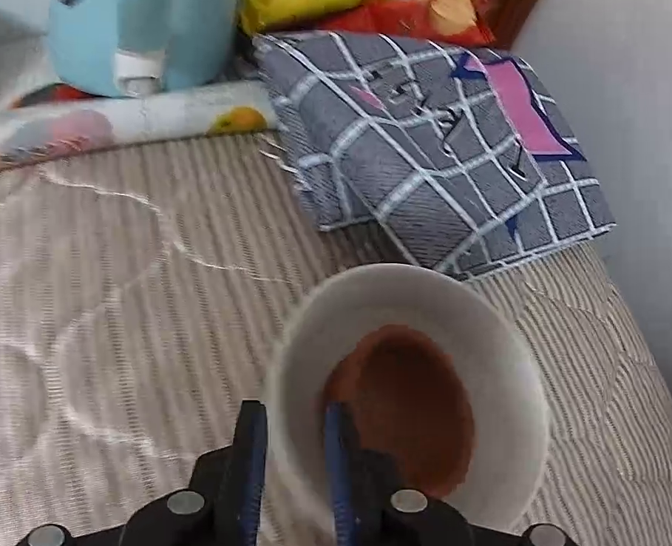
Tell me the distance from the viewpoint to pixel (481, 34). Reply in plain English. About 31.5 cm from the camera.
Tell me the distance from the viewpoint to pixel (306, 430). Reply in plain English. About 15.4 cm from the camera.
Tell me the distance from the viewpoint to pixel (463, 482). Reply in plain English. About 17.9 cm from the camera.
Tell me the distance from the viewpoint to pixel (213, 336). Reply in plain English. About 21.3 cm from the camera.
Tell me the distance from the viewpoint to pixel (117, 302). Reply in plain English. About 20.6 cm from the camera.
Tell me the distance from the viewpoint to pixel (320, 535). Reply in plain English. About 17.4 cm from the camera.
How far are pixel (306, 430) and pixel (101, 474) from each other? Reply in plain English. Roughly 9.2 cm.
